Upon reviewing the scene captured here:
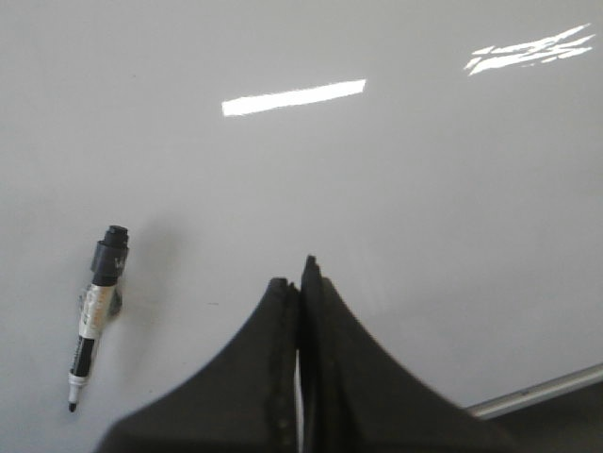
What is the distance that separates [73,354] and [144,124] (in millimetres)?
184

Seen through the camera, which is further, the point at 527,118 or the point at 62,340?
the point at 527,118

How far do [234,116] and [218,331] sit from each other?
17.4 cm

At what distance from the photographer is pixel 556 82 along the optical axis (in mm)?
414

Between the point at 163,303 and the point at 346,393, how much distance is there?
32.4 cm

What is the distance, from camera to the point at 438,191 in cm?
40.6

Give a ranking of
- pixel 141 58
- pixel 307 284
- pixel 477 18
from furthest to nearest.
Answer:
pixel 477 18 → pixel 141 58 → pixel 307 284

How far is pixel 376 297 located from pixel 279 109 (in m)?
0.183

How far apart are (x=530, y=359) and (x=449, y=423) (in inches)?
17.82

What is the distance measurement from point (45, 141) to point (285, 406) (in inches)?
13.16

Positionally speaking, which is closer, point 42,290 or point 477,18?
point 42,290

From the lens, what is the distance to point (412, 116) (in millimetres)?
393

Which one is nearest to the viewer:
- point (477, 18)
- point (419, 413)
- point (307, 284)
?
point (419, 413)

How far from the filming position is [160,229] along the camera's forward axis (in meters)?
0.360

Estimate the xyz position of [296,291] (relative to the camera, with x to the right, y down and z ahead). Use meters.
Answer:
(-0.002, 0.023, 0.123)

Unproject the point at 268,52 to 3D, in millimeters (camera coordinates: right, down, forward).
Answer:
(-26, -120, 364)

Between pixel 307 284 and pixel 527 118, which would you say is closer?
pixel 307 284

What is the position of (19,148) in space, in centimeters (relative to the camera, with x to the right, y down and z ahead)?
(-20.3, -4.1, 33.4)

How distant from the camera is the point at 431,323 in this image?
0.421 metres

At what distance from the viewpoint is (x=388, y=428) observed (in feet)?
0.193

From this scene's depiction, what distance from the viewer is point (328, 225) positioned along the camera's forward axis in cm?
38.9

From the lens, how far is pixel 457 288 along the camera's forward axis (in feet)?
1.384

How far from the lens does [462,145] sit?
40.5 cm
